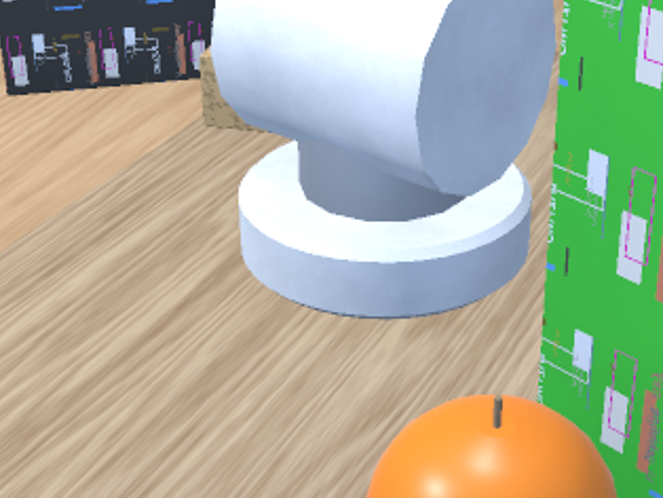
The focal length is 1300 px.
Tell me how far into the scene the box at <106, 17> sits, measured from the camera. Measure in centimeters.
=> 78.1
Which is nearest the camera out of point <596, 469> and point <459, 290>?
=> point <596, 469>
Depth of point <503, 429> from the viewer? Measure in centimeters.
=> 38.0
How much distance lies between point <311, 300> and point <503, 429>, point to point? Measure in centimeters.
=> 20.0
So how far away from us is point <528, 157> in this picture? Measure in centimeters.
=> 70.7
Looking at this photo, is point <604, 218> or point <311, 300> farther from where the picture was taken?
=> point <311, 300>
